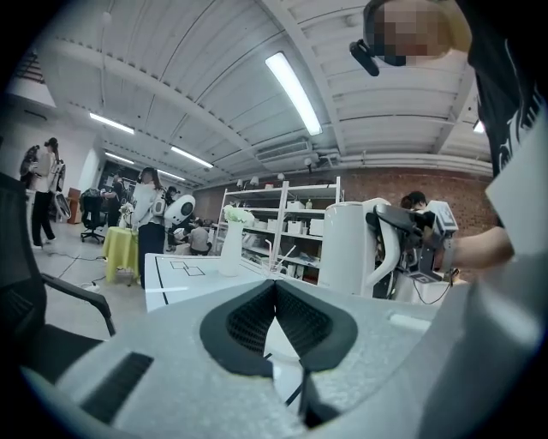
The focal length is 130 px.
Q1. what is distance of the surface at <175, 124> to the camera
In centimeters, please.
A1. Approximately 215.7 cm.

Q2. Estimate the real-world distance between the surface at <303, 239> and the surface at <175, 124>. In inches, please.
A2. It's about 154.5 in.

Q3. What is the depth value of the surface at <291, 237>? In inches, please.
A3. About 114.3 in from the camera.

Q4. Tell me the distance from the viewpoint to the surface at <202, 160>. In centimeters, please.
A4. It's 311.2 cm away.

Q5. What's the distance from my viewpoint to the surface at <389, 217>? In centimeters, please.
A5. Looks like 17.4 cm.

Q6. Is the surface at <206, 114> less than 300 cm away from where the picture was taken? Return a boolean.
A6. True

